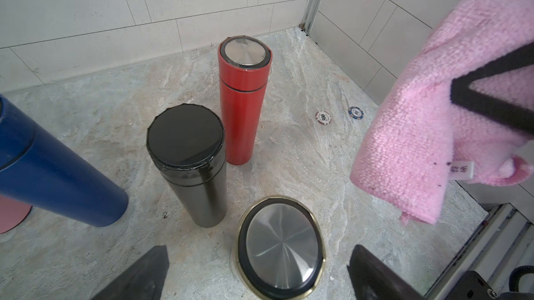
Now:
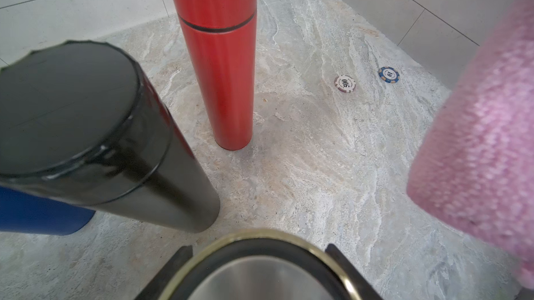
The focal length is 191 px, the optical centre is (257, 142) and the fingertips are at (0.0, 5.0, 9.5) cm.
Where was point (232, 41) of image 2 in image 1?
[251, 97]
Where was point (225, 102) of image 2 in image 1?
[239, 131]
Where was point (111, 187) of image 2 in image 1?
[193, 180]
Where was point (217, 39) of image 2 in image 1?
[242, 95]
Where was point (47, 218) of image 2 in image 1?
[98, 210]
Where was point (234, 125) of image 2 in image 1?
[241, 147]
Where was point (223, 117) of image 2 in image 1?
[235, 142]
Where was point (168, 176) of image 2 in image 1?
[214, 181]
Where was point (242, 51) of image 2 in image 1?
[256, 102]
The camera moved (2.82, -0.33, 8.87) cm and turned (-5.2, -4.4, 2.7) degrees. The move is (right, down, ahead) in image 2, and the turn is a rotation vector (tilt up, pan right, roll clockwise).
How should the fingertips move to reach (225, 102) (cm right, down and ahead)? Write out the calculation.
Match in image 1: (239, 131)
Lens distortion: small
Without the rotation = (239, 131) rotated by (5.2, 4.4, -2.7) degrees = (253, 114)
Disparity in x = 253 − 225 = 28 px
Pixels from centre = 253 − 257 = -4 px
Depth = (focal length × move right − pixels from centre × move ahead) ÷ disparity = (191 × 2.82 − (-4) × 8.87) ÷ 28 = (538.62 − (-35.48)) ÷ 28 = 574.1 ÷ 28 = 20.5 cm
Right of the camera ≈ -3.5 cm
Down from the camera ≈ -4.0 cm
From the fingertips = (right, down, depth) − fingertips = (-3.5, -4.0, 20.5) − (0.0, 5.0, 9.5) = (-3.5, -9.0, 11.0) cm
Between the fingers? no
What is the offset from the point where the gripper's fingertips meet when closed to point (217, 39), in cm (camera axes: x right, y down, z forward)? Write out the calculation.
Match in image 1: (242, 95)
Lens distortion: small
Without the rotation = (242, 95) rotated by (5.2, 4.4, -2.7) degrees = (254, 77)
Disparity in y = 77 − 39 = 38 px
Pixels from centre = 77 − 142 = -65 px
Depth = (focal length × move down − pixels from centre × move ahead) ÷ disparity = (191 × (-0.33) − (-65) × 8.87) ÷ 38 = (-63.03 − (-576.55)) ÷ 38 = 513.52 ÷ 38 = 13.5 cm
Right of the camera ≈ -2.9 cm
Down from the camera ≈ -6.8 cm
From the fingertips = (right, down, depth) − fingertips = (-2.9, -6.8, 13.5) − (0.0, 5.0, 9.5) = (-2.9, -11.8, 4.0) cm
Between the fingers? no
